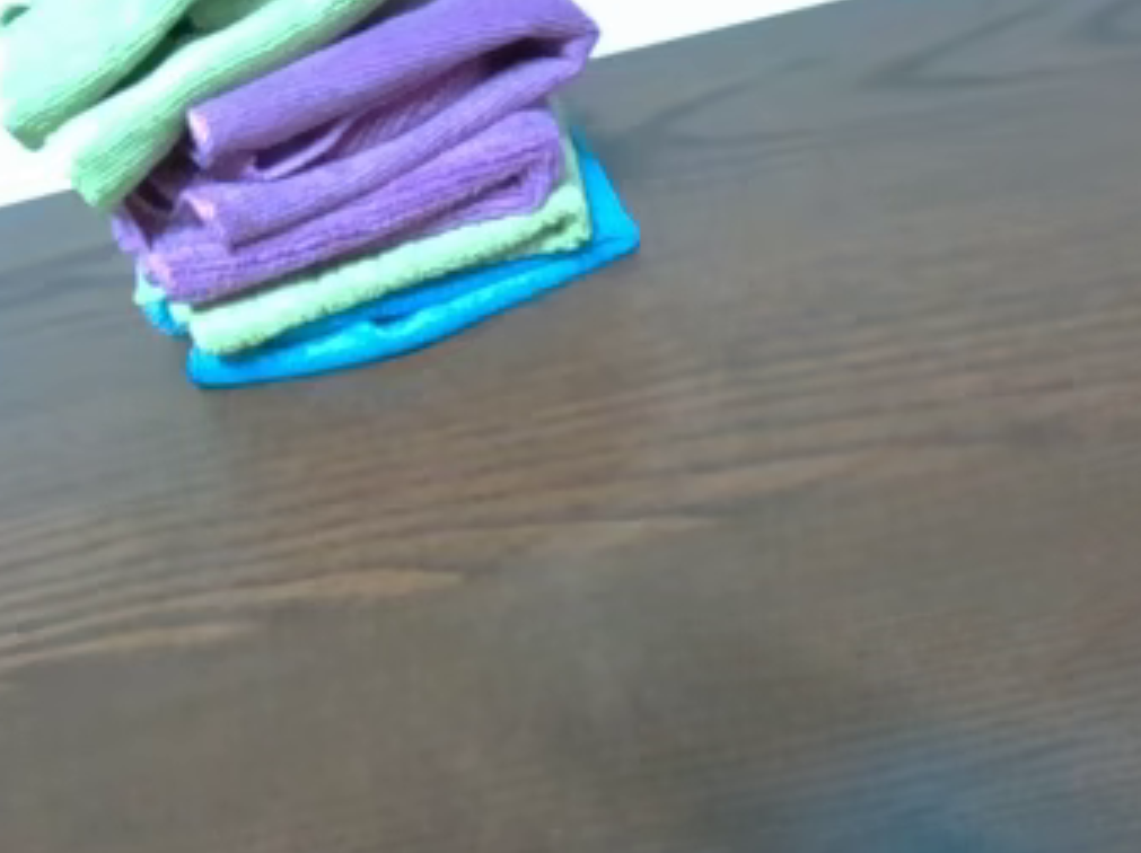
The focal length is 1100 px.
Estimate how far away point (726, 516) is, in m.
0.316
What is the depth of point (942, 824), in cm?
23.9
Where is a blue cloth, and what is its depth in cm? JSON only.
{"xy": [441, 306], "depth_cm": 40.2}
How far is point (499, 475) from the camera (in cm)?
34.5
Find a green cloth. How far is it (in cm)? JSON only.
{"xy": [238, 323], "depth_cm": 37.9}
